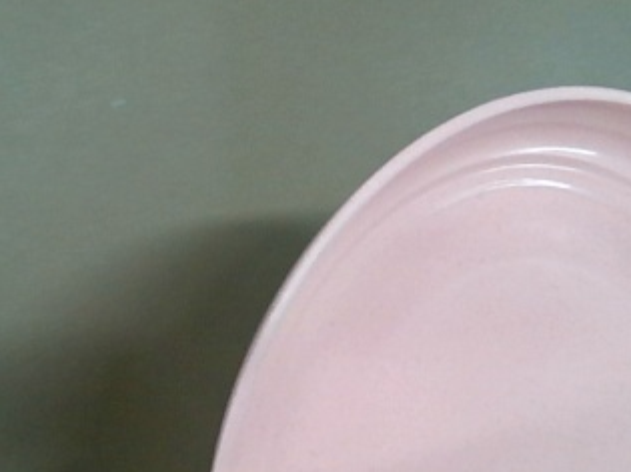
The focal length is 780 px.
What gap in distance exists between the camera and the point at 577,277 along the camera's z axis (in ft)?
0.659

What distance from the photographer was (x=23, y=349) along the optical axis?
0.773ft

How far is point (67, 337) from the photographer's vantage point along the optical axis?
244 millimetres

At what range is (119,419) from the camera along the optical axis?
0.832 ft

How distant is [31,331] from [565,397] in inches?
6.20

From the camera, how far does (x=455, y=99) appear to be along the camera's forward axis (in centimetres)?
34.5

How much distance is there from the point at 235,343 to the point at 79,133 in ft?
0.303

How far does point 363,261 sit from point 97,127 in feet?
0.406

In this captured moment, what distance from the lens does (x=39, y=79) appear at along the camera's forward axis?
240mm

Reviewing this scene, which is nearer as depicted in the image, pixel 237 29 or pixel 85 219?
pixel 85 219

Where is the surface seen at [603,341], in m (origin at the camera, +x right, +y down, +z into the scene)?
(0.075, 0.027, 0.208)

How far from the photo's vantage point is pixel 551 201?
192mm

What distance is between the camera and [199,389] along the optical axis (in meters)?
0.271

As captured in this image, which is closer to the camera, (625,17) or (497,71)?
(497,71)

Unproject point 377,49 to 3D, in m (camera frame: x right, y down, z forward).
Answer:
(0.025, -0.076, 0.320)

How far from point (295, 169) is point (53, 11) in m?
0.104

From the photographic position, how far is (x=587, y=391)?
0.206 m

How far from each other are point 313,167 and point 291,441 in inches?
6.16

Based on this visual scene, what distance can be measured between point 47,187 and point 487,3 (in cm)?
21.9

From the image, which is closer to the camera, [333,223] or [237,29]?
[333,223]

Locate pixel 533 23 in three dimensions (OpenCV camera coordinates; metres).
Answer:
(0.102, -0.101, 0.375)

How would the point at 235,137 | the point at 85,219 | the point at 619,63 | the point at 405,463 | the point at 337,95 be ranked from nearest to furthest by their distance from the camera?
the point at 405,463
the point at 85,219
the point at 235,137
the point at 337,95
the point at 619,63

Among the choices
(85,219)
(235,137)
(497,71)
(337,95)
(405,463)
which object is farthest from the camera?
(497,71)
